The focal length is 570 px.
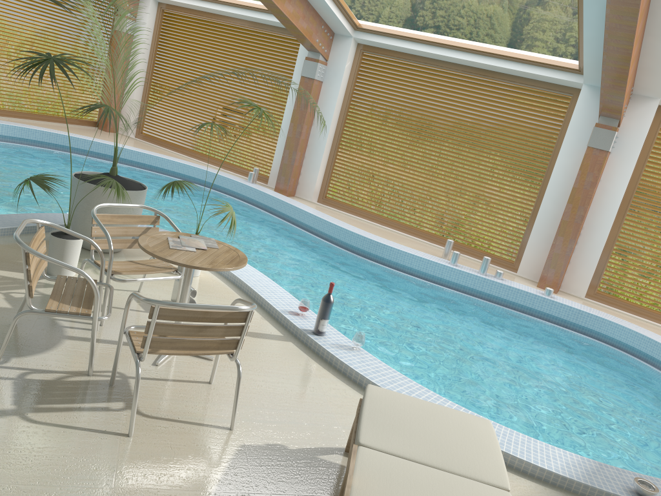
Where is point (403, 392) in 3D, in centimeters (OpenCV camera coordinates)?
(51, 99, 395)

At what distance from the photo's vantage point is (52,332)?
12.0 feet

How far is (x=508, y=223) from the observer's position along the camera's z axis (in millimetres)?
17756

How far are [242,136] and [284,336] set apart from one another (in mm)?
8257

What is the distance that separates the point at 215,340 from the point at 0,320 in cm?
161

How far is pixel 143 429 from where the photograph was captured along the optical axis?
2949mm

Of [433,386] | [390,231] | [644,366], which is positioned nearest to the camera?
[433,386]

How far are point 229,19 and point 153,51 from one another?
2.18 metres

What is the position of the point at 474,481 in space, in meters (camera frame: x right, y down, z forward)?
(0.63, 1.02, 2.49)

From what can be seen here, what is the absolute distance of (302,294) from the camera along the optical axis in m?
6.44

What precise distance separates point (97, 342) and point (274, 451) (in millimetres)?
1439

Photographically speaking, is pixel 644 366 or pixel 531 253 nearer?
pixel 644 366

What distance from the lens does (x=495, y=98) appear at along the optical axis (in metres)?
9.57

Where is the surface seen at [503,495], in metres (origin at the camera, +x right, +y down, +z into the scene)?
(0.74, 1.06, 2.44)

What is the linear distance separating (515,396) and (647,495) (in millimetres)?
1848

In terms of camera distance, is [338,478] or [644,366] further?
[644,366]

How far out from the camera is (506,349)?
21.1 ft

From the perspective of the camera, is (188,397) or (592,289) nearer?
(188,397)

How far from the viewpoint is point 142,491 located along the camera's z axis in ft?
8.29

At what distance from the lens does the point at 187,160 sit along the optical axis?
11937 millimetres

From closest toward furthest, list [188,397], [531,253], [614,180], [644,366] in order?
[188,397], [644,366], [614,180], [531,253]

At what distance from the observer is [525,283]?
8764 mm

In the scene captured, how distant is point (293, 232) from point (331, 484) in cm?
655
